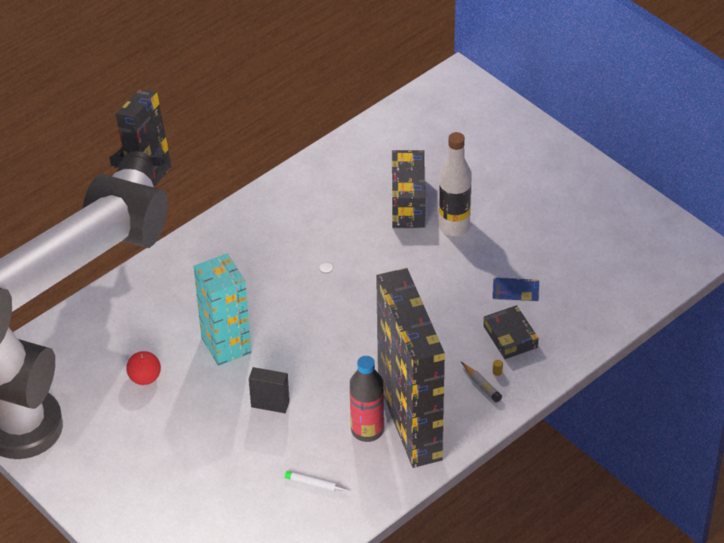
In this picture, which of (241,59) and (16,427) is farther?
(241,59)

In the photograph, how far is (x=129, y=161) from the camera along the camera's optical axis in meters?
3.81

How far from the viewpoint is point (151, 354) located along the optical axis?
3.74 metres

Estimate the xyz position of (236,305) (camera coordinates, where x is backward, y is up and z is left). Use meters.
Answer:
(-3.693, -0.061, 0.222)

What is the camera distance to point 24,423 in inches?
142.61

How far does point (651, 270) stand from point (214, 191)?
1760 millimetres

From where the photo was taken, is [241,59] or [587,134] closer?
[587,134]

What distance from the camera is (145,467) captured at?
3631 millimetres

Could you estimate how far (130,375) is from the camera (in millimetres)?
3730

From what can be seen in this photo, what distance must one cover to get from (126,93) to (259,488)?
229.3 centimetres

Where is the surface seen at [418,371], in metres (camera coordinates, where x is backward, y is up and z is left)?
(-3.433, -0.164, -0.093)

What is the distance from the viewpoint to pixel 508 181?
13.432 feet

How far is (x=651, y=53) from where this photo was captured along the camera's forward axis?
386.4 centimetres

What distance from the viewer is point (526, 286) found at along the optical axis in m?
3.90

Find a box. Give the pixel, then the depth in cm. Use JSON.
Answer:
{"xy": [408, 188], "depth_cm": 396.9}

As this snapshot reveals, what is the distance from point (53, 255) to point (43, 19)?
251.9 centimetres

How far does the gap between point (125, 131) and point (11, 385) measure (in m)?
0.58

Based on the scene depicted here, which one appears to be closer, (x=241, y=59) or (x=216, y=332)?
(x=216, y=332)
